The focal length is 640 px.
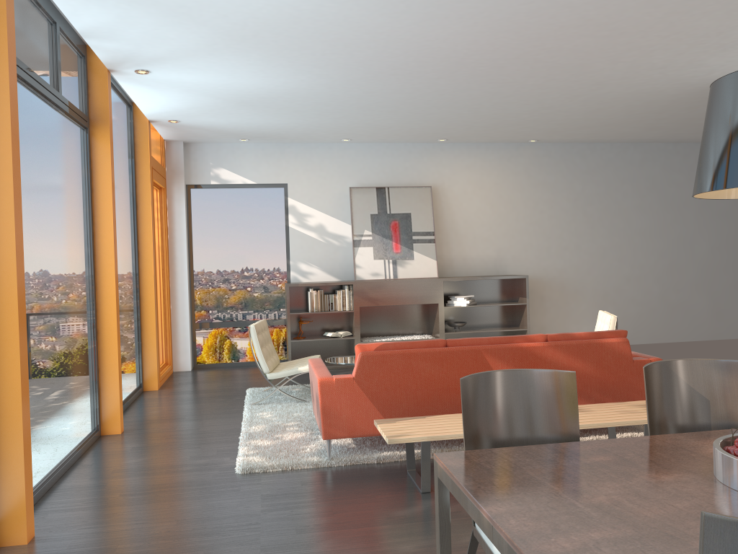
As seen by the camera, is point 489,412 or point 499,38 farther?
point 499,38

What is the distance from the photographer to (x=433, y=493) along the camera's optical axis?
12.8ft

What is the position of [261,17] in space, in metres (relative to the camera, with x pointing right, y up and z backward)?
(-0.75, 1.77, -4.46)

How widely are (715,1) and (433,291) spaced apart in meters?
5.08

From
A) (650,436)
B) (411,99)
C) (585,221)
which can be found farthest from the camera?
(585,221)

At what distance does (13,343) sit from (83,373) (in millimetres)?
1928

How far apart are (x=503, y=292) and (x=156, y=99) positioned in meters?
5.52

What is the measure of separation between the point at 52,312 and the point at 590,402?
12.9 feet

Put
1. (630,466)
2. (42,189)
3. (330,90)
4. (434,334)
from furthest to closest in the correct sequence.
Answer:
(434,334) > (330,90) > (42,189) > (630,466)

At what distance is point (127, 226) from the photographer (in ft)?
23.0

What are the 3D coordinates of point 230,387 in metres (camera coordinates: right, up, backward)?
(-1.63, -1.36, -7.53)

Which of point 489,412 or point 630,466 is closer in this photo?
point 630,466

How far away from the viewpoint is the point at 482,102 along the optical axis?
7.10 meters

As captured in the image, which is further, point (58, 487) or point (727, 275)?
point (727, 275)

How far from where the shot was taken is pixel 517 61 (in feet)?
18.5

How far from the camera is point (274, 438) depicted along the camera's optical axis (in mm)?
5114

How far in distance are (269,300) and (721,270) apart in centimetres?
718

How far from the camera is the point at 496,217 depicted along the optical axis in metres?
9.62

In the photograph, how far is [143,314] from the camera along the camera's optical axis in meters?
7.43

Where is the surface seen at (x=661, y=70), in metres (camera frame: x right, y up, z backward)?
(2.77, 1.90, -6.05)

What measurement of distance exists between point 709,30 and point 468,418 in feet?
13.8

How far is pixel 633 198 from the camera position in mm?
9973

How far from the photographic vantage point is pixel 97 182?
548cm
